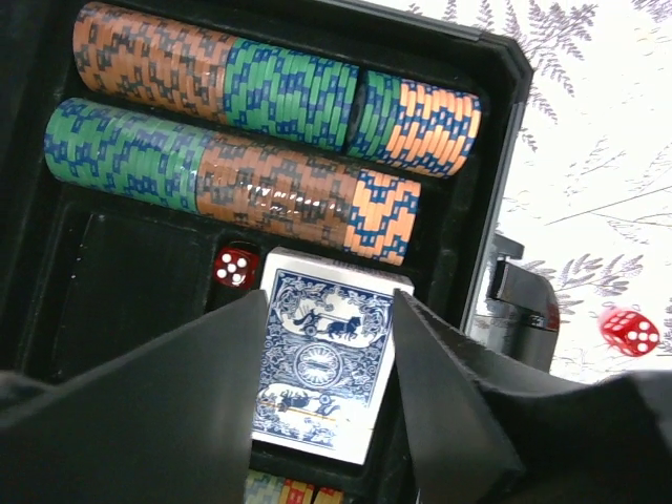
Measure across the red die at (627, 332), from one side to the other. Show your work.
Physical size ≈ 2.1 cm
Edges: (617, 349), (640, 313)
Size in the image = √((640 − 617)² + (349 − 313)²) = 43 px
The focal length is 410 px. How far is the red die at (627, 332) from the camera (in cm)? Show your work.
Distance = focal length × physical size / size in the image = 410 × 2.1 / 43 = 20.0 cm
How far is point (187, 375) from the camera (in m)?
0.075
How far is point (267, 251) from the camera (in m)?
0.198
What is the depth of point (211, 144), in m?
0.178
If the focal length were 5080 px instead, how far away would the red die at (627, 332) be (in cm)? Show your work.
Distance = focal length × physical size / size in the image = 5080 × 2.1 / 43 = 248.1 cm
